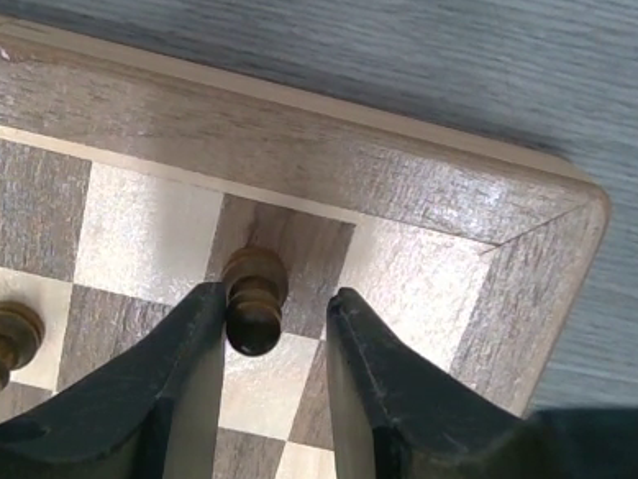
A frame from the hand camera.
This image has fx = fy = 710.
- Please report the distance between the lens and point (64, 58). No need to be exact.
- Its depth is about 14 cm.
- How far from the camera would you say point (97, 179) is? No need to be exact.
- Roughly 15 cm.
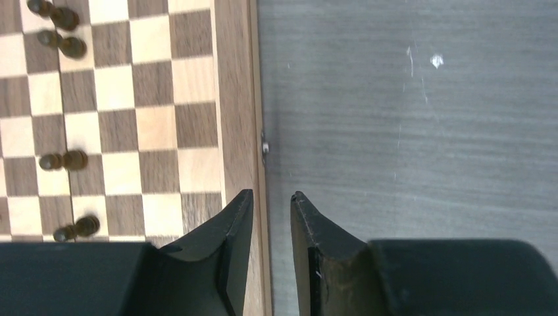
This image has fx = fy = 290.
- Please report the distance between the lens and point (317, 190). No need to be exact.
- Its depth is about 21 cm.
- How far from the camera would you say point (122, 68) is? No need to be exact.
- Roughly 20 cm.
